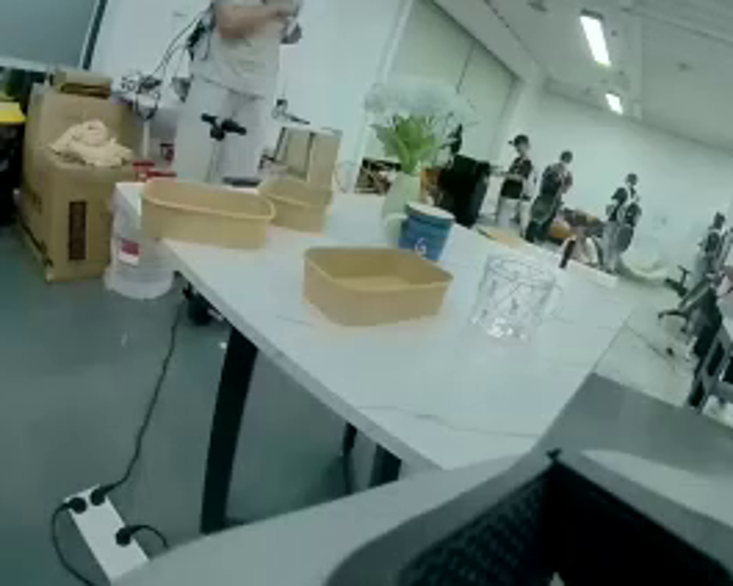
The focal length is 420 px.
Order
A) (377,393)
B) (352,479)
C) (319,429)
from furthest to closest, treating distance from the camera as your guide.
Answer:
(319,429), (352,479), (377,393)

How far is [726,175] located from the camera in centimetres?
325.3

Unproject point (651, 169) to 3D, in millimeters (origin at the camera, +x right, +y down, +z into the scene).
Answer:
(3097, -1400, 3774)

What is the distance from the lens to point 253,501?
1092 millimetres

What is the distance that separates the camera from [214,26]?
175.3 cm

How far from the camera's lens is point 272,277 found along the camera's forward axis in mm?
519

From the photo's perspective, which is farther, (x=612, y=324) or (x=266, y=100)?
(x=266, y=100)

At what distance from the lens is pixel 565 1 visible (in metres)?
3.02

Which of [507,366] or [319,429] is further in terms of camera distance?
[319,429]

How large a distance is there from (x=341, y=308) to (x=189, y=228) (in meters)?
0.24

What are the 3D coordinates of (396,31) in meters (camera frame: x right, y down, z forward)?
(0.133, -2.491, 3.680)

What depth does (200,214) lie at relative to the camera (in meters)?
0.54

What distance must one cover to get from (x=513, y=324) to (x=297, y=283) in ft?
0.85

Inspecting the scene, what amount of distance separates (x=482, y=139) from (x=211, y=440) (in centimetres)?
473.7

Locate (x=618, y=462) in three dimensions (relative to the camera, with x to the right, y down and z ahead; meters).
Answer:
(0.057, 0.044, 0.086)

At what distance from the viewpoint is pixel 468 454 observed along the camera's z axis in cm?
29.6

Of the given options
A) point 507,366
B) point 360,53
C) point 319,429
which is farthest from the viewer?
point 360,53

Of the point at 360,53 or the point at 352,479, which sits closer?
the point at 352,479

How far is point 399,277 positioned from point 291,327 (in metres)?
0.21

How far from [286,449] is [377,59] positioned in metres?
3.64

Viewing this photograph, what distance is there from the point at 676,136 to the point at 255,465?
486.5cm

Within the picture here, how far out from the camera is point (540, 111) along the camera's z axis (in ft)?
14.50

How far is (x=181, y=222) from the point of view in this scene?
53.7cm
